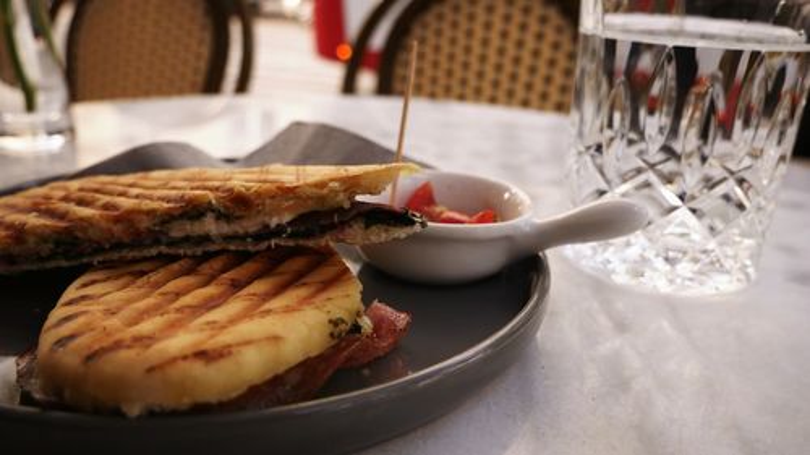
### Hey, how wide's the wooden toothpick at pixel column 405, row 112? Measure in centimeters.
0.2 cm

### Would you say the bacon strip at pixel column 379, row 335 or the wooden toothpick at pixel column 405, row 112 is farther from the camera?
the wooden toothpick

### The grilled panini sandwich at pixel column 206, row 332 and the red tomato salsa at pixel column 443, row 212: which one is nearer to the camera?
the grilled panini sandwich

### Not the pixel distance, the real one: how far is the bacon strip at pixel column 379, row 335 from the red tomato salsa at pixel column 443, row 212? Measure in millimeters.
94 mm

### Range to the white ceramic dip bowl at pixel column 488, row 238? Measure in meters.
0.424 m

